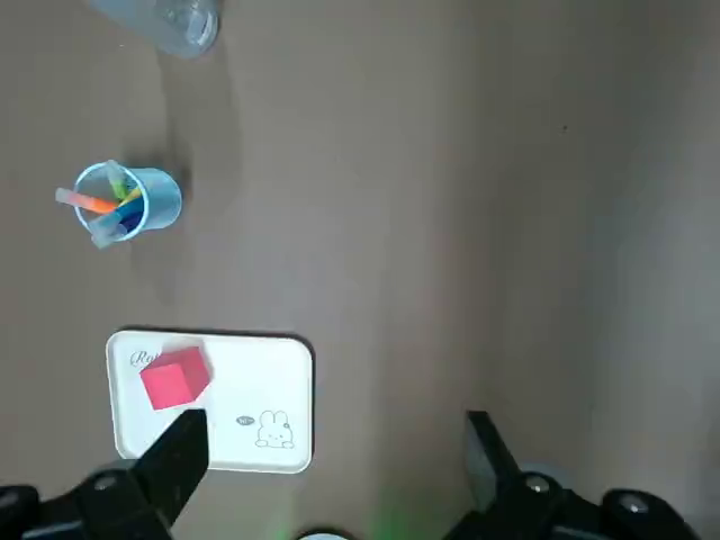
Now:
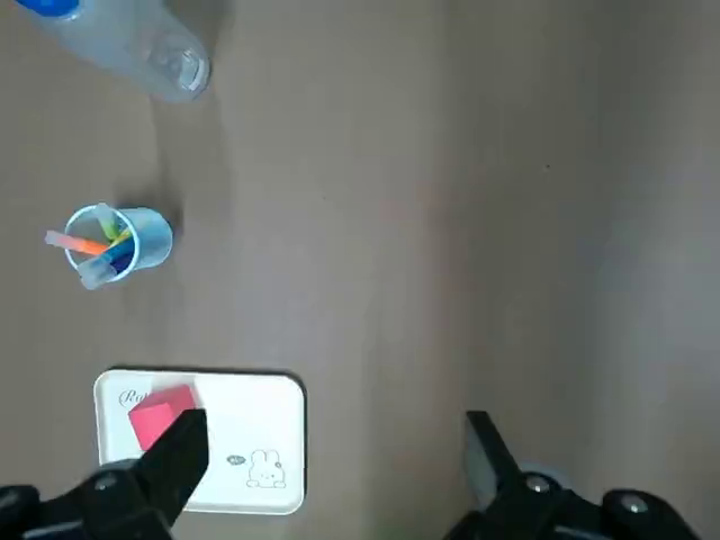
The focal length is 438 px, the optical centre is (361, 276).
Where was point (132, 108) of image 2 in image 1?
[138, 64]
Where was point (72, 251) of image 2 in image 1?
[82, 209]
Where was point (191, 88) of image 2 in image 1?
[200, 42]
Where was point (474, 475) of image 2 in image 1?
on the gripper
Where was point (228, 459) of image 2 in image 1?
[238, 420]
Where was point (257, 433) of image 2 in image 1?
[265, 395]
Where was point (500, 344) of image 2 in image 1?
[509, 311]
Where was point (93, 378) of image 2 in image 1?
[105, 339]
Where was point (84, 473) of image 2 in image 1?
[98, 430]
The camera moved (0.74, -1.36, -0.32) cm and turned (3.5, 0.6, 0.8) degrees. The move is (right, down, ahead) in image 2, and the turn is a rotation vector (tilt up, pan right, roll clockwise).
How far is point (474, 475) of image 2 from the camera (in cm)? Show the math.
Same point in image 1: it moves with the camera, so can't triangulate
Estimated depth ≈ 12.6 cm
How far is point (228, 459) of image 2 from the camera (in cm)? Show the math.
Same point in image 1: (238, 420)
Lens distortion: small
Corrected for the turn = (238, 420) rotated by (-3.5, -0.6, -0.8) degrees = (232, 453)
Shift in y = 453 - 459 = -6 px, too small to triangulate
Estimated depth ≈ 65.4 cm
